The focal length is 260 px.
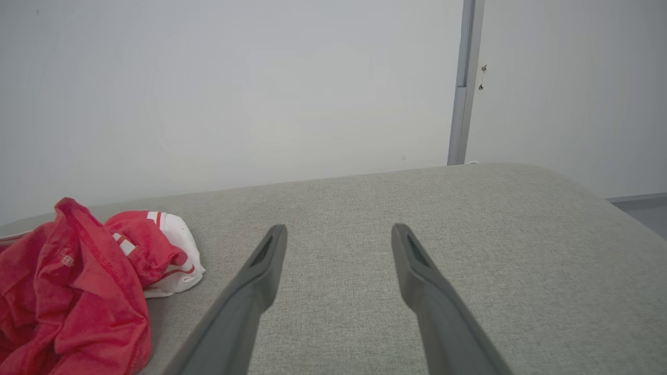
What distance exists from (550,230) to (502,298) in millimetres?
119

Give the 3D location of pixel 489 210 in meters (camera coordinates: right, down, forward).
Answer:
(0.186, 0.029, 0.306)

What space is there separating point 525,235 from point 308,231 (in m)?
0.23

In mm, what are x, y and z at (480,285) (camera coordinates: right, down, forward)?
(123, 83, 216)

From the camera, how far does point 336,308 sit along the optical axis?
21.3 centimetres

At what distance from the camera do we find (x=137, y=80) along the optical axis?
502 millimetres

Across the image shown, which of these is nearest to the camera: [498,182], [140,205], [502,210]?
[502,210]

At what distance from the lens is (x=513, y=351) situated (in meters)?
0.17

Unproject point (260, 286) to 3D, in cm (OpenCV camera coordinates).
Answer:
(-2.3, 3.2, 8.2)

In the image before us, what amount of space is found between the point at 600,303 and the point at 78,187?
35.95 inches

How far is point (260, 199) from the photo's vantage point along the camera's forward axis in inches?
15.43

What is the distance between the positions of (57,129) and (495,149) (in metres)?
1.02

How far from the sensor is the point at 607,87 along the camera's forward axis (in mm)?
600

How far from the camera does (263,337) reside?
0.20m

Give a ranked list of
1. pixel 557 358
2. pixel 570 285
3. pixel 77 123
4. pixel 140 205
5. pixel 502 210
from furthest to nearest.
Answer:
1. pixel 77 123
2. pixel 140 205
3. pixel 502 210
4. pixel 570 285
5. pixel 557 358

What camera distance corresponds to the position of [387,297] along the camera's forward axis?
8.52 inches

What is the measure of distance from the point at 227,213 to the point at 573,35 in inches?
31.28

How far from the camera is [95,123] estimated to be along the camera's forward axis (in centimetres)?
53.5

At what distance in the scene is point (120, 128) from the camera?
0.54 meters

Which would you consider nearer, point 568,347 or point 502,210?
point 568,347

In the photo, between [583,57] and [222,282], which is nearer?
[222,282]

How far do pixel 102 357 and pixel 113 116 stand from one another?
53.4cm

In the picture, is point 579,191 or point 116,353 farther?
point 579,191
